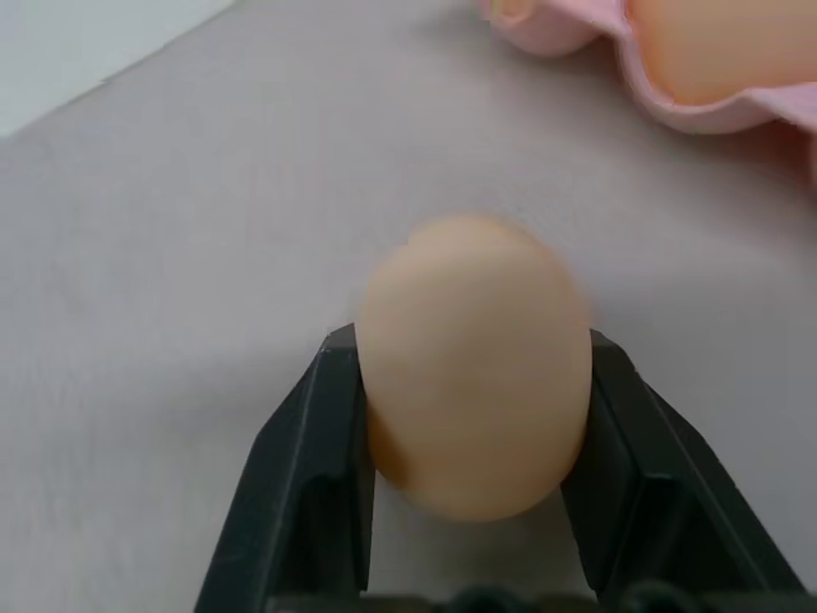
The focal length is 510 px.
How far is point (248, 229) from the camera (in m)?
0.122
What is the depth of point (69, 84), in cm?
15.0
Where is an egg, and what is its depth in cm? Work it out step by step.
Pixel: (472, 326)
Endpoints: (363, 381), (589, 354)
Apparent size = sqrt((589 - 363)**2 + (381 - 354)**2) = 228 px
True size ~ 3.2 cm
Depth = focal length * true size / apparent size = 510 * 3.2 / 228 = 7.2 cm
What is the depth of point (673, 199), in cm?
11.5
